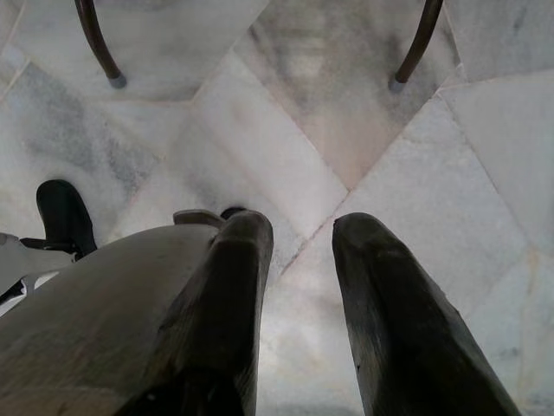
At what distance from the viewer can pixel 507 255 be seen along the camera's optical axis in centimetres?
65.3

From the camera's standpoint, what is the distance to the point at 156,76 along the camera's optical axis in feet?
1.944

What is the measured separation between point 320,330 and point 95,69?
0.607 m

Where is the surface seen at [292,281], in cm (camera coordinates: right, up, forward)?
(3.0, -13.9, 63.7)

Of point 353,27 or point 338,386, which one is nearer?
point 353,27

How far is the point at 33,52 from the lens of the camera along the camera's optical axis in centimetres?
58.2

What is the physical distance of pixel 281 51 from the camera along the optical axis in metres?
0.598

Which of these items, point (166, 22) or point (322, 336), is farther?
point (322, 336)

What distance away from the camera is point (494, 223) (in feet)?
2.115

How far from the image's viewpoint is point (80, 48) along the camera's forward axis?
0.584 meters

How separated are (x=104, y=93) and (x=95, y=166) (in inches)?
4.97

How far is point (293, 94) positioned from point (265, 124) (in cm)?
7.2

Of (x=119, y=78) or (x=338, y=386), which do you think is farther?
(x=338, y=386)

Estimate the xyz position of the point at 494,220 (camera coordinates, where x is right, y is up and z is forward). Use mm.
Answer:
(408, -29, 644)

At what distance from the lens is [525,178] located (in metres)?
0.638

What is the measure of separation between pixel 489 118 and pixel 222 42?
493 millimetres

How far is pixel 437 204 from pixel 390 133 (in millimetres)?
155

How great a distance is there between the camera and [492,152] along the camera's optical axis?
2.066ft

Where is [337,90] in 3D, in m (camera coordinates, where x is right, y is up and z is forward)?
(0.108, 0.200, 0.607)

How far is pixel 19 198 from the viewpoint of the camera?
0.603m

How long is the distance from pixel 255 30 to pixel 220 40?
0.063 meters
